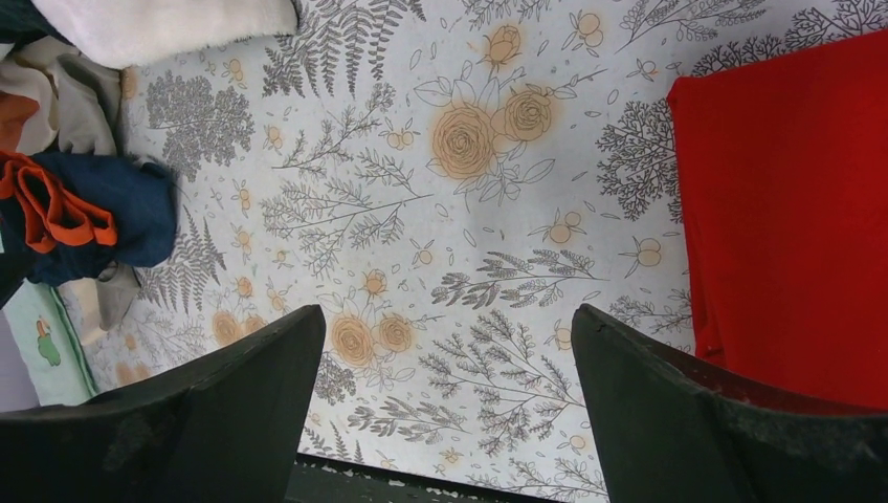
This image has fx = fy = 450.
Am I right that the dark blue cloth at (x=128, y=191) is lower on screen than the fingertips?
No
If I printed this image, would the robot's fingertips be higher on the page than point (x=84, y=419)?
Yes
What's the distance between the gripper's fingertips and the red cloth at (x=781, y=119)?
15.4 centimeters
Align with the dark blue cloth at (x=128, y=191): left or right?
Left
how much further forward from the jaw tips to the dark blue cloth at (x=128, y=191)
21.1 centimeters
